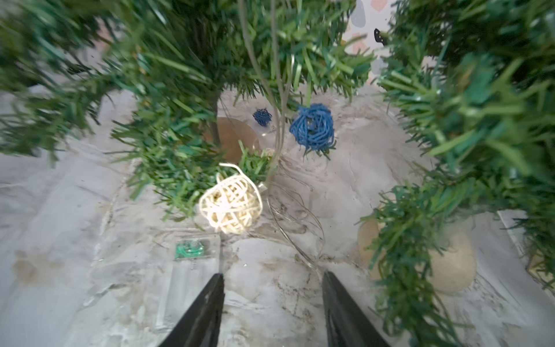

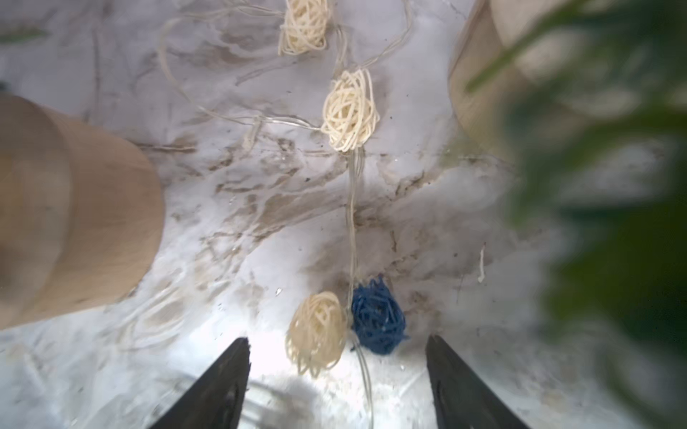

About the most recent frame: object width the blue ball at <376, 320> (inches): 1
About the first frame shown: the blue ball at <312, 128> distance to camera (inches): 5
